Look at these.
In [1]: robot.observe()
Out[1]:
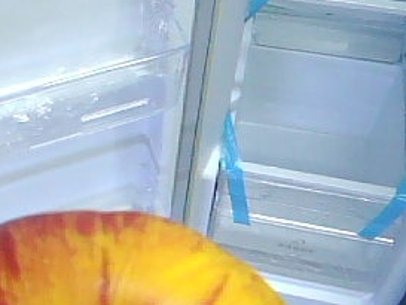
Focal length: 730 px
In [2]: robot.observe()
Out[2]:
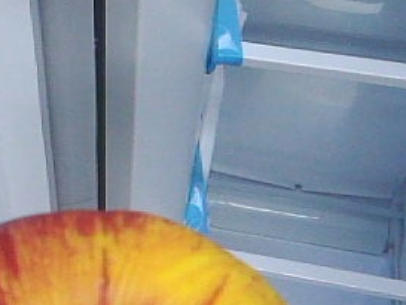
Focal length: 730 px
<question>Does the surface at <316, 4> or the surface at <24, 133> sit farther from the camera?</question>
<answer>It's the surface at <316, 4>.</answer>
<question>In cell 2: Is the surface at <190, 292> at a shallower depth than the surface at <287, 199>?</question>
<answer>Yep</answer>
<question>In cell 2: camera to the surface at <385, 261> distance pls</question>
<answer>I'd estimate 1.07 m.</answer>
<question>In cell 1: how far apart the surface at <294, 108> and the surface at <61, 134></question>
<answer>I'd say 0.82 m.</answer>
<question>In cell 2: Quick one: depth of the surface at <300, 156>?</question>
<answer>1.08 m from the camera.</answer>
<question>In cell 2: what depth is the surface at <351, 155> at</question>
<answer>About 1.06 m.</answer>
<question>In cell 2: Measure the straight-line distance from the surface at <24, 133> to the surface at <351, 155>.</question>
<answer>That's roughly 0.84 m.</answer>
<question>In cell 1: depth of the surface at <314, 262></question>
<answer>1.28 m from the camera.</answer>
